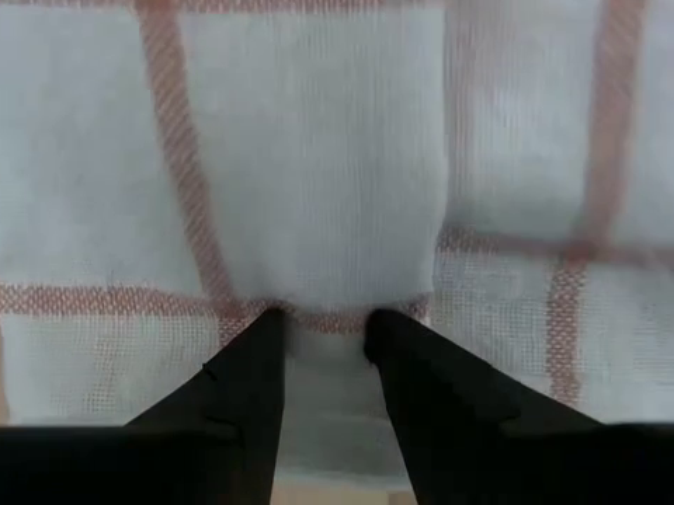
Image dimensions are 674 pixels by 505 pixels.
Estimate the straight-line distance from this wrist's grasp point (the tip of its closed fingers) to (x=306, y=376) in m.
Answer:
0.013

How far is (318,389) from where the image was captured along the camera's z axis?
0.111 m

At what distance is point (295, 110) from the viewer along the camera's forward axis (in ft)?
0.307

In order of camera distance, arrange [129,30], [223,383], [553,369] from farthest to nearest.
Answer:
[553,369] → [129,30] → [223,383]

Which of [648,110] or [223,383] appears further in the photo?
[648,110]

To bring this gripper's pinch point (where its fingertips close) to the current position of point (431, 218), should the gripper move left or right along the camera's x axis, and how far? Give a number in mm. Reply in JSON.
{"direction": "right", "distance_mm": 20}

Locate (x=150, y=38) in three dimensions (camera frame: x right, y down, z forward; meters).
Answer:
(-0.037, -0.042, 0.088)

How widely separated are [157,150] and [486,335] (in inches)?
3.29

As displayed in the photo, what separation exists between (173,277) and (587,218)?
9.1 cm

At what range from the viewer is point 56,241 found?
97 mm

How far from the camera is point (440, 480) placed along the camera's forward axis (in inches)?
2.98

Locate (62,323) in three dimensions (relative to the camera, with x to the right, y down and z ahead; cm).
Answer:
(-6.5, 1.7, 10.3)

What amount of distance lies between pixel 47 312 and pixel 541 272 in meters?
0.114

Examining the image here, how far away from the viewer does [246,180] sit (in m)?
0.097

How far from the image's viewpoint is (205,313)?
105 millimetres

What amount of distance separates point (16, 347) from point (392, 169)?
0.098 m

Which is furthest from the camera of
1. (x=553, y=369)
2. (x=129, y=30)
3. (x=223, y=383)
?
(x=553, y=369)

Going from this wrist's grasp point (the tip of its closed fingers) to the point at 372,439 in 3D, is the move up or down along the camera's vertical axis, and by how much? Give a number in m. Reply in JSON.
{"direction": "down", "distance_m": 0.027}

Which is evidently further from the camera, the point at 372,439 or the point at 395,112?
the point at 372,439

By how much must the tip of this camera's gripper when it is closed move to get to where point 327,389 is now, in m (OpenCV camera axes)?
(-0.002, 0.014, 0.001)

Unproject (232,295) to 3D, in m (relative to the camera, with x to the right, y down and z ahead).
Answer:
(-0.024, 0.010, 0.105)

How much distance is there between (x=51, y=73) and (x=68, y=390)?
0.242 ft

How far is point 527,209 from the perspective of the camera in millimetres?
101

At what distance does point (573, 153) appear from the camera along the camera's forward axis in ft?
0.325

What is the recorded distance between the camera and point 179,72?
3.54 inches

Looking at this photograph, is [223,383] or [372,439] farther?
[372,439]

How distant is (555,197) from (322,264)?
0.051 m
